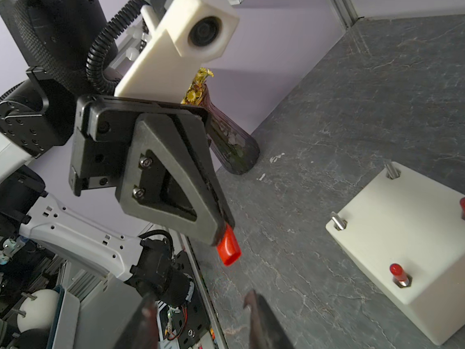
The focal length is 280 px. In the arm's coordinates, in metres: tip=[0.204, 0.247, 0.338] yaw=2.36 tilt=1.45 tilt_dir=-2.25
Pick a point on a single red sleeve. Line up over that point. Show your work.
Single red sleeve: pixel (229, 251)
Where the gripper would land: below the picture
Error right in the picture ≈ -0.002 m
Error up in the picture ≈ 0.037 m
Picture right, in the arm's axes = (cos(yaw), sin(yaw)) = (cos(2.36), sin(2.36)) = (-0.710, 0.704)
Picture up, in the arm's axes = (-sin(yaw), cos(yaw)) = (-0.704, -0.710)
Move = error right × picture right + error up × picture up = -0.002 × (-0.710, 0.704) + 0.037 × (-0.704, -0.710) = (-0.025, -0.028) m
Goal = tip + move = (0.204, 0.247) + (-0.025, -0.028) = (0.179, 0.219) m
Length of the move = √((-0.025)² + (-0.028)²) = 0.038 m
Lined up already (within 0.02 m)? 0.038 ≥ 0.02, so no
